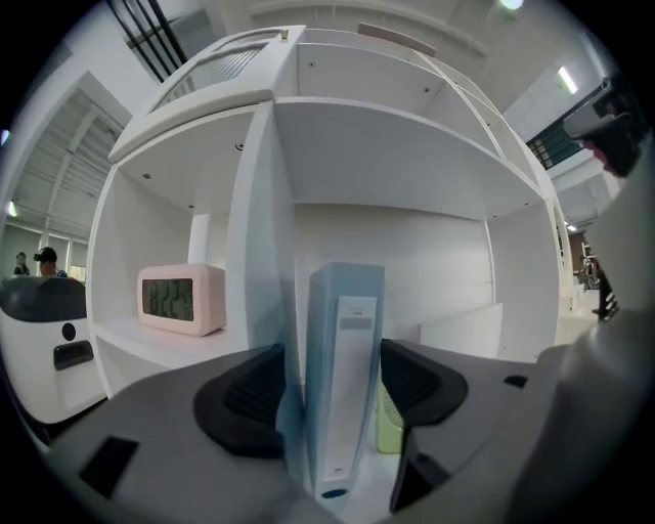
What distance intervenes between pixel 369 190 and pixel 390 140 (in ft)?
0.424

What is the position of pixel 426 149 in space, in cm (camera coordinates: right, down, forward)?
(14.3, -17.0, 17.6)

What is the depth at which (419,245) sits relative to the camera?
385 mm

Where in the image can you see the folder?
(343, 389)

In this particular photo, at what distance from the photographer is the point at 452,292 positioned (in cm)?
38.7

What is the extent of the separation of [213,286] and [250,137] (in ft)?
0.489

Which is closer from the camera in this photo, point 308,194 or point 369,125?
point 369,125

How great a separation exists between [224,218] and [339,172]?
33.1 centimetres

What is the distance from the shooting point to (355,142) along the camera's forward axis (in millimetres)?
177

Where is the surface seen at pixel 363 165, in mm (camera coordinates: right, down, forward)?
(55, -161, 223)

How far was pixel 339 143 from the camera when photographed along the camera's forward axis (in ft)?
0.588

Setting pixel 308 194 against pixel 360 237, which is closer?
pixel 308 194

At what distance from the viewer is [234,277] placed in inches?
3.87

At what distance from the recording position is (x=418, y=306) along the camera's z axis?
1.218ft

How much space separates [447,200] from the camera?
315mm

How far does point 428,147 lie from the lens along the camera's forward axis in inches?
6.74

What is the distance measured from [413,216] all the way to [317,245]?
28.1 centimetres

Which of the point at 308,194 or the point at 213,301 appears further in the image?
the point at 308,194
